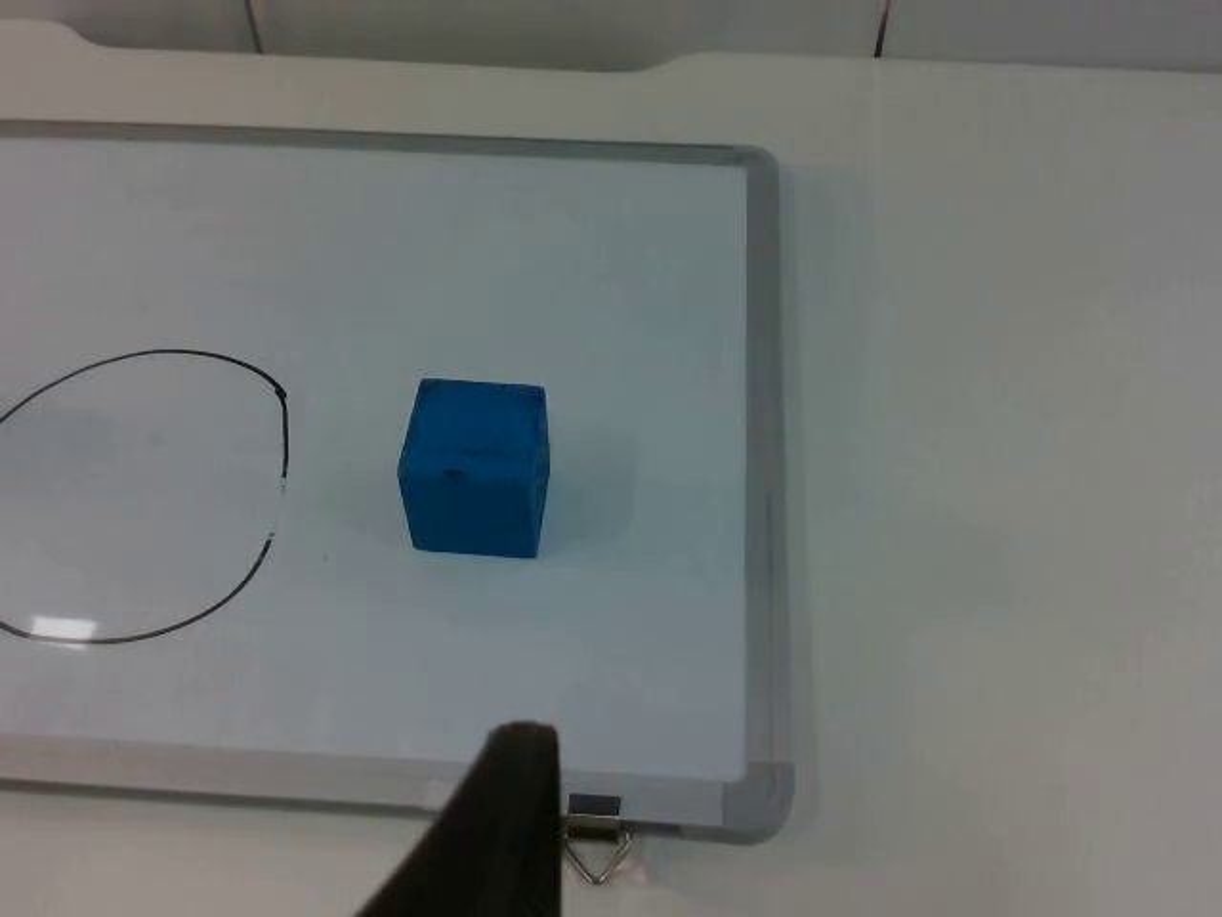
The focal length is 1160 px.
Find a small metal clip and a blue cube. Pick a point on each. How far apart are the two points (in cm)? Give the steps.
Small metal clip: pixel (596, 841), depth ≈ 39.2 cm
Blue cube: pixel (478, 469), depth ≈ 42.4 cm
Gap in the image plane ≈ 13.3 cm
Depth gap = 42.4 − 39.2 = 3.2 cm
Distance = √(gap in the image plane² + depth gap²) = √(13.3² + 3.2²) = 13.7 cm
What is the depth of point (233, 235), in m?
0.59
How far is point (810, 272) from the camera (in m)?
0.58
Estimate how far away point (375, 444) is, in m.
0.50
